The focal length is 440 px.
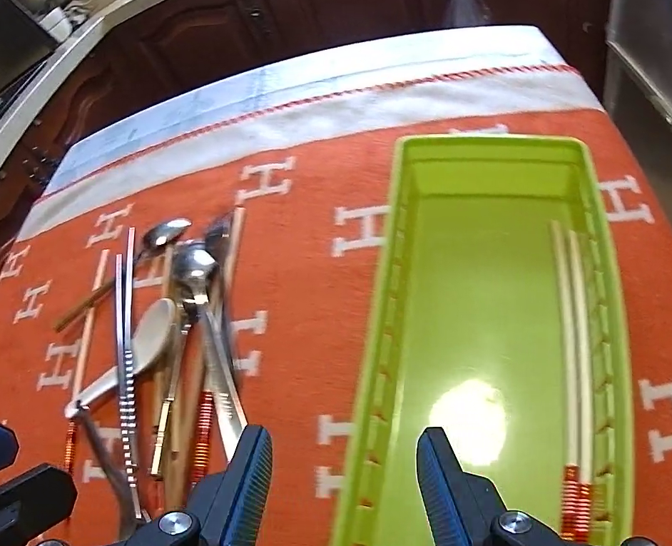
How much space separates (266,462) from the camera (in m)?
0.110

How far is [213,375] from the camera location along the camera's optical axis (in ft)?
0.831

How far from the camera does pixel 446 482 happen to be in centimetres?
8.8

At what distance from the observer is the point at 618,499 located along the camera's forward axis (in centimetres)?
12.9

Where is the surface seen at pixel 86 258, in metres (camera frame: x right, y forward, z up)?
(-0.243, 0.382, 0.022)

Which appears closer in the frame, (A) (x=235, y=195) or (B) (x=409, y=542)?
(B) (x=409, y=542)

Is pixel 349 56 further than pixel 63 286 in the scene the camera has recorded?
Yes

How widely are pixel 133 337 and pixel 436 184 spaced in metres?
0.234

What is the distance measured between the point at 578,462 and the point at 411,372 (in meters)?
0.100

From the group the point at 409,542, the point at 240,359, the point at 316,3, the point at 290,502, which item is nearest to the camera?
the point at 409,542

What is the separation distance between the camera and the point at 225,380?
0.820 feet

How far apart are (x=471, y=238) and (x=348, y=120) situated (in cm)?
17.4

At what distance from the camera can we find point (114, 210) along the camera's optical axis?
0.410m

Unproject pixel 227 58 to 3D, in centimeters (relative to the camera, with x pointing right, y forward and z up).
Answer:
(-24.4, 90.3, 49.7)

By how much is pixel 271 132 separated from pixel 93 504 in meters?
0.343

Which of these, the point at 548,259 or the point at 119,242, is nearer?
the point at 548,259

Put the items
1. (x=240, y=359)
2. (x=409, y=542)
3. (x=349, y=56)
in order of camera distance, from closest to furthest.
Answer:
(x=409, y=542)
(x=240, y=359)
(x=349, y=56)

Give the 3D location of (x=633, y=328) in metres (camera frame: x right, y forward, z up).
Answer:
(0.166, 0.204, -0.026)

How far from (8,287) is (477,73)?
1.818 ft

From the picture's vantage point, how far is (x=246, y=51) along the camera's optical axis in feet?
2.927

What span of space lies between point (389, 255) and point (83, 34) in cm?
91.0

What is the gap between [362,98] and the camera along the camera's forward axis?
39.0 cm

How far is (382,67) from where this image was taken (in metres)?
0.426
